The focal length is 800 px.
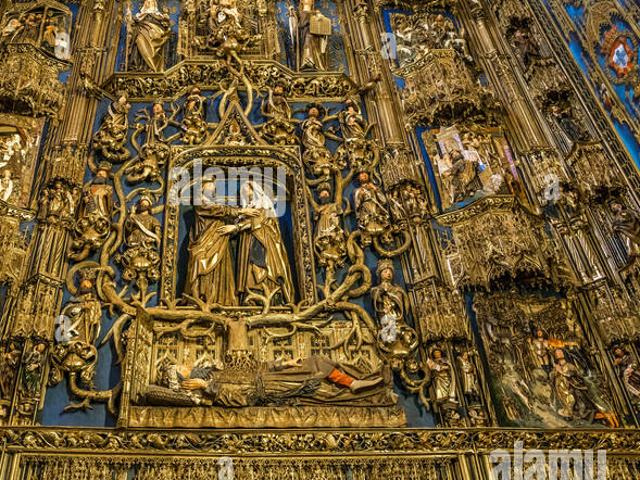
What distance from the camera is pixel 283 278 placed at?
7557 millimetres

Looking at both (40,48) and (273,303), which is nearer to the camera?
(273,303)

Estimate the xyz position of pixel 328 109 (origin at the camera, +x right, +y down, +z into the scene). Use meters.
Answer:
(0.08, -1.55, 9.59)

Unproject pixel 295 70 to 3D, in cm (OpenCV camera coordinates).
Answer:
(-33, -211, 1000)

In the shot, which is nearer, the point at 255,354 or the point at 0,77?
the point at 255,354

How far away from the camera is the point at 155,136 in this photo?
8849mm

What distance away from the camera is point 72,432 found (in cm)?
592

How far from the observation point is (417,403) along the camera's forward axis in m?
6.73

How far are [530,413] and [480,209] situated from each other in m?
2.27

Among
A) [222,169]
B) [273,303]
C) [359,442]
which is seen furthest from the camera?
[222,169]

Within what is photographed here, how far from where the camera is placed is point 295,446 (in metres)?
6.06

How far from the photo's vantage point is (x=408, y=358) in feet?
22.9

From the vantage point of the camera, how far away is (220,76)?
9.65 m

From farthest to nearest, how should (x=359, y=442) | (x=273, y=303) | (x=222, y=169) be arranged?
(x=222, y=169) → (x=273, y=303) → (x=359, y=442)

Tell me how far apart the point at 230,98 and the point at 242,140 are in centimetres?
75

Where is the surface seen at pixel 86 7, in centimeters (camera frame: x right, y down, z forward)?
(-311, -310, 1036)

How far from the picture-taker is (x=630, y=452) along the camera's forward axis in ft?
20.9

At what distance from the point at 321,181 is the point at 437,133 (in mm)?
1518

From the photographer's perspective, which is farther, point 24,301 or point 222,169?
point 222,169

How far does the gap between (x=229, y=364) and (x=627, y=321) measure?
339 centimetres

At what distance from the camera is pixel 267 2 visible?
36.0ft

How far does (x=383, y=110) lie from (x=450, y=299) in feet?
9.55

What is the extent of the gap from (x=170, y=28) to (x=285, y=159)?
9.85 feet
